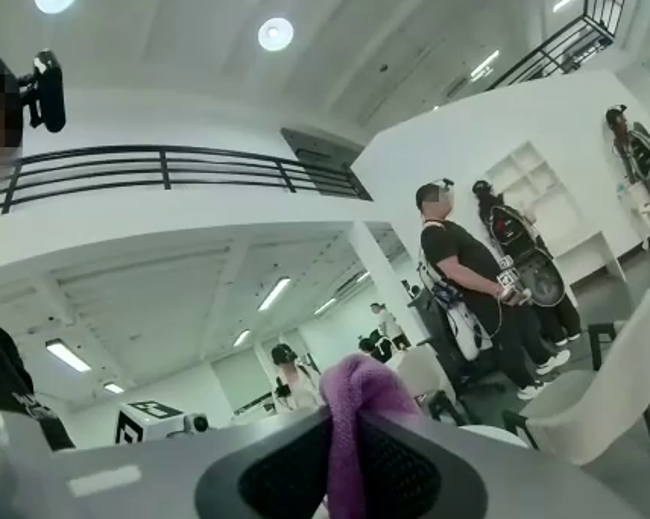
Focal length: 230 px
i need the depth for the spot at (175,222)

roughly 176.0 centimeters

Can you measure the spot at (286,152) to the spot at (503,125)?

roughly 335.1 centimeters

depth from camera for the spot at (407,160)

roughly 351.8 centimeters

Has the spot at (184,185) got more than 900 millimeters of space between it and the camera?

yes

